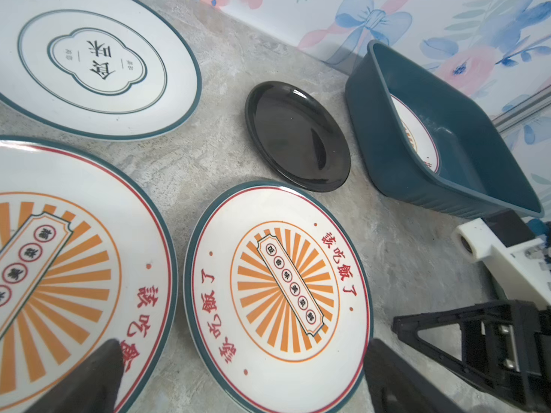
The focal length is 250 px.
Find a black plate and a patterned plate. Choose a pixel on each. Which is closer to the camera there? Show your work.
Black plate: pixel (295, 133), depth ≈ 31.6 cm
Patterned plate: pixel (278, 302), depth ≈ 21.2 cm
Depths: 21.2 < 31.6
Closer to the camera: patterned plate
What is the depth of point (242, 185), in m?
0.229
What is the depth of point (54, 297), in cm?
14.8
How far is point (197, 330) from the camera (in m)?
0.165
